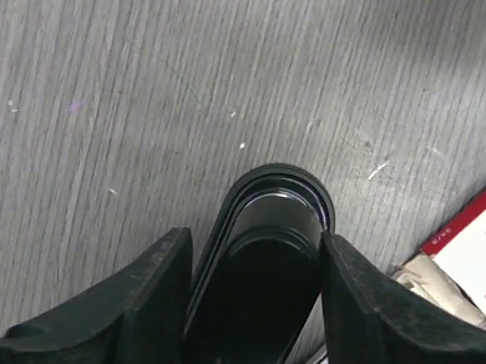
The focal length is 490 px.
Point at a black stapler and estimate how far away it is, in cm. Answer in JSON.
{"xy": [259, 301], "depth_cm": 12.3}
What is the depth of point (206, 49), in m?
0.175
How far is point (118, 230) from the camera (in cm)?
18.3
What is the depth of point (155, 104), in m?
0.178
